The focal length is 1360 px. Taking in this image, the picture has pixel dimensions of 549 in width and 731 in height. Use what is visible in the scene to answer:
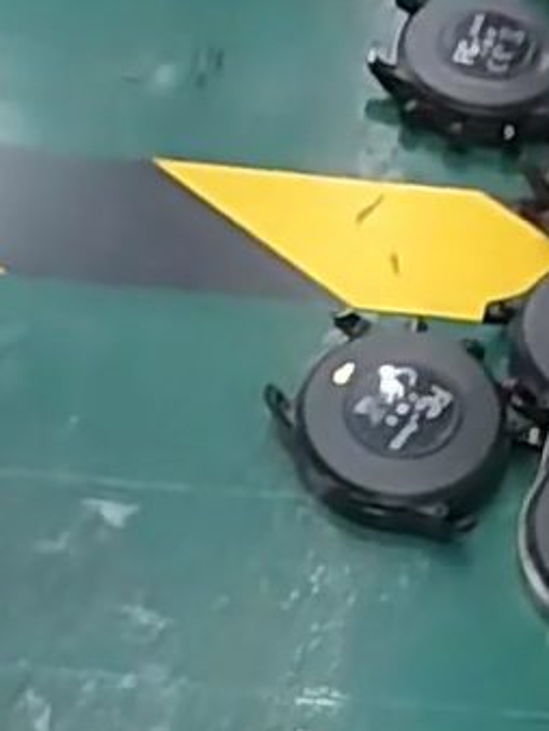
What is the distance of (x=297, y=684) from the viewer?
0.846 ft

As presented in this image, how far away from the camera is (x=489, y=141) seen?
13.33 inches

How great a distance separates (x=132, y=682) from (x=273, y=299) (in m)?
0.099

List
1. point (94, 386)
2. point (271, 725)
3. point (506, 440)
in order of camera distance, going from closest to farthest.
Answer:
point (271, 725)
point (506, 440)
point (94, 386)

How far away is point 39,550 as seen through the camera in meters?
0.280

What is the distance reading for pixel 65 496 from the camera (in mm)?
287

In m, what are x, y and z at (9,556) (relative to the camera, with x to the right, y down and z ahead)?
(-0.053, 0.039, 0.279)

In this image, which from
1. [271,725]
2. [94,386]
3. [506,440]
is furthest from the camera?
[94,386]

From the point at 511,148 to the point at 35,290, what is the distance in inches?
4.69

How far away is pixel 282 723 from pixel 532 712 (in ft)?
0.158

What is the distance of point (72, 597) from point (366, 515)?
0.200 ft

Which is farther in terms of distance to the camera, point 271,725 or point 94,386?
point 94,386

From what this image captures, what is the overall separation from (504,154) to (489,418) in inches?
3.36

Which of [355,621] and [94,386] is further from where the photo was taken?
[94,386]

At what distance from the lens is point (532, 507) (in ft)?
0.878

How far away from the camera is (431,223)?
1.073 feet

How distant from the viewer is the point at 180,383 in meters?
0.307

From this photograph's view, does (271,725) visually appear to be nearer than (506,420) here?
Yes

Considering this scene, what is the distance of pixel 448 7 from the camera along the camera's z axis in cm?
35.6

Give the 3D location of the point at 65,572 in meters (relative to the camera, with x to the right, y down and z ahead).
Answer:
(-0.042, 0.042, 0.277)

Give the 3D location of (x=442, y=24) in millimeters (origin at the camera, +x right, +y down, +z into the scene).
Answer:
(42, -85, 352)

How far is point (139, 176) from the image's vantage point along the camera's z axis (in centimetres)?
34.2
